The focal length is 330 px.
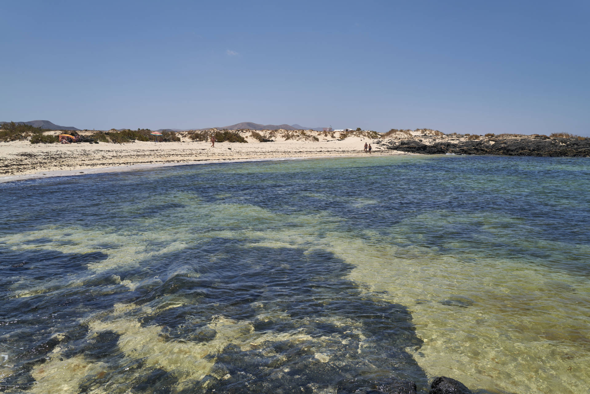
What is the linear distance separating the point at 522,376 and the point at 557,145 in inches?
1653

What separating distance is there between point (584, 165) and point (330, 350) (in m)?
32.5

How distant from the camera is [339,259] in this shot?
707 cm

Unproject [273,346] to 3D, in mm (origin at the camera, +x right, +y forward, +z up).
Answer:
(-262, 3996, -1825)

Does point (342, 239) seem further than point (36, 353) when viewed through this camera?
Yes

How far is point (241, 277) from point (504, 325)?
4202 mm

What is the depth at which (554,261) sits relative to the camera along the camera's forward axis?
6.83 m

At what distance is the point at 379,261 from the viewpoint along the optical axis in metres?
6.93

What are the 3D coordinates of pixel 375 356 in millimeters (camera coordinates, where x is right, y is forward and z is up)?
(945, 3820, -1860)

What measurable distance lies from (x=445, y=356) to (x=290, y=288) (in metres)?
2.58

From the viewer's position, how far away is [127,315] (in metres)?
4.70

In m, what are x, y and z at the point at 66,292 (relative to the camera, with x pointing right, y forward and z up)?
(-3.77, 5.39, -1.57)

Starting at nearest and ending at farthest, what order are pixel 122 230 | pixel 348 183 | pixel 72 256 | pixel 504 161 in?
pixel 72 256, pixel 122 230, pixel 348 183, pixel 504 161

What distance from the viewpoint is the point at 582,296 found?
5.28 metres

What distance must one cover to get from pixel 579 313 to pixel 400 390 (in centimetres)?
352

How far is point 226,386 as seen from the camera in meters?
3.32

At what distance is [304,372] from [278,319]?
1.15 meters

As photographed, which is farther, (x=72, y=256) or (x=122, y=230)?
(x=122, y=230)

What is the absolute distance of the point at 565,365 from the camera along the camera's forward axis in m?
3.68

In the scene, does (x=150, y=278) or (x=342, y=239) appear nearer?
(x=150, y=278)

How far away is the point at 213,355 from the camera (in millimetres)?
3826

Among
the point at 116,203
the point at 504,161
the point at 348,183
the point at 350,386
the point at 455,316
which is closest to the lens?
the point at 350,386

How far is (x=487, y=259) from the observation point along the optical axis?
701 cm
